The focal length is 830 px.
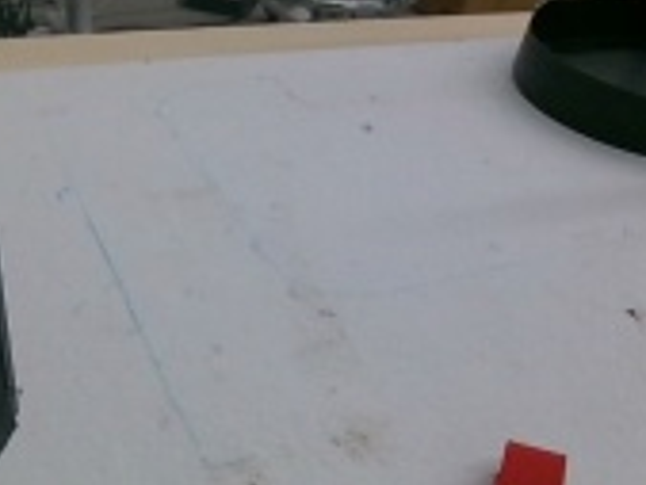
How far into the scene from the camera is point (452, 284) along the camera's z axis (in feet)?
1.00

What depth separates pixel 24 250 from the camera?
28.0cm

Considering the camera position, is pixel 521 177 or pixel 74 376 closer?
pixel 74 376

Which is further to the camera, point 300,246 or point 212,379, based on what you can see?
point 300,246

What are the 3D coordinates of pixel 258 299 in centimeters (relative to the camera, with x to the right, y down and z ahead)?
(-2.2, 1.9, 27.8)

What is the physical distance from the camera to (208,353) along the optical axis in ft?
0.83

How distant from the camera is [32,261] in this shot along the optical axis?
276 mm

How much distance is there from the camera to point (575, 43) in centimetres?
52.3

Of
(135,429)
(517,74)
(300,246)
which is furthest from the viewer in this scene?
(517,74)

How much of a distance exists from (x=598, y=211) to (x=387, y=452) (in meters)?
0.18

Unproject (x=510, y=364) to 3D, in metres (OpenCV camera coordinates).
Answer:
(0.061, 0.040, 0.270)

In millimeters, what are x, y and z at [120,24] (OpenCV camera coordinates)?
(-510, -549, 2061)

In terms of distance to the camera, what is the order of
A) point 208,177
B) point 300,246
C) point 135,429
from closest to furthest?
point 135,429 < point 300,246 < point 208,177

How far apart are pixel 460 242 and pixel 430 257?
0.02m

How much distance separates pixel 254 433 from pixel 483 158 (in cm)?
21.0

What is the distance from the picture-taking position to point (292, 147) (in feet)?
1.23

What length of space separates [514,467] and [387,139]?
0.672 feet

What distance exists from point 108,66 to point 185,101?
5.1 centimetres

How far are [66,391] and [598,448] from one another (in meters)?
0.15

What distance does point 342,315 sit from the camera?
10.95 inches

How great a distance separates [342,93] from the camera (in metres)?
0.43

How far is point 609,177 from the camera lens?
392 mm

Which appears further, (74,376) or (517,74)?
(517,74)
